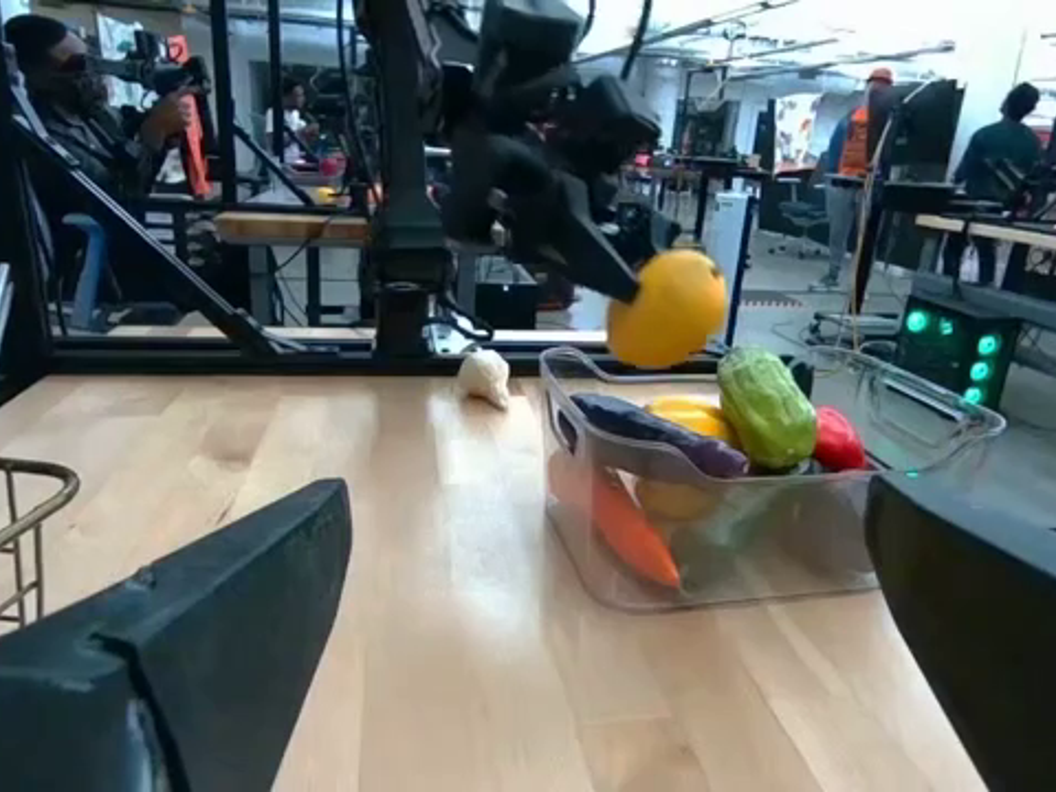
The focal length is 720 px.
Fingers open to 20 mm. Is the yellow fruit at column 665, row 326 too wide for them? Answer in JSON.
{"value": true}

How should the eggplant at column 634, row 421 be displaced, using the camera's left/right, up/down and forward/back directions, so that it sits where the yellow fruit at column 665, row 326 is? Answer in millimeters. Count right and up and forward as positive. Answer in JSON.
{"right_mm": 10, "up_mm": 53, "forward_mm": -44}

